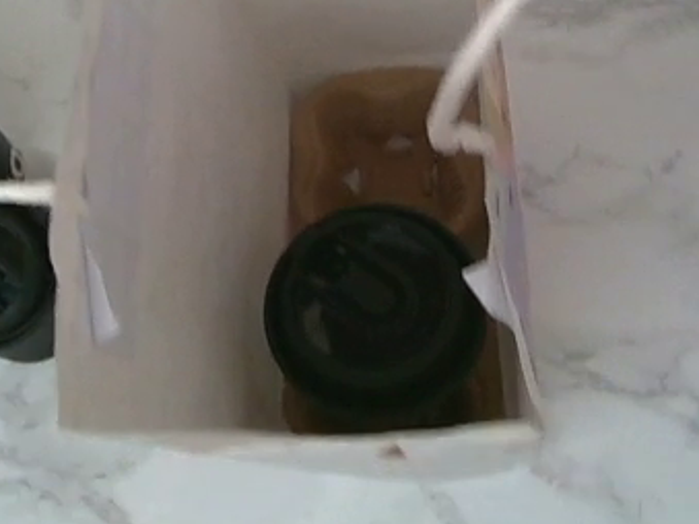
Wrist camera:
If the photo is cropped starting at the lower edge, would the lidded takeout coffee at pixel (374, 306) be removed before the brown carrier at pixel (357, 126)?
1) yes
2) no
1)
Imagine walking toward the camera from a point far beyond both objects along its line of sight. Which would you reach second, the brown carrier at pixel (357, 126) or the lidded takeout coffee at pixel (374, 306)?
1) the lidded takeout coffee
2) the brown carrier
1)
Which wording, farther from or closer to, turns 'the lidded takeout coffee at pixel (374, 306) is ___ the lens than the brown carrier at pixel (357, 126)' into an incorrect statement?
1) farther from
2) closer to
1)
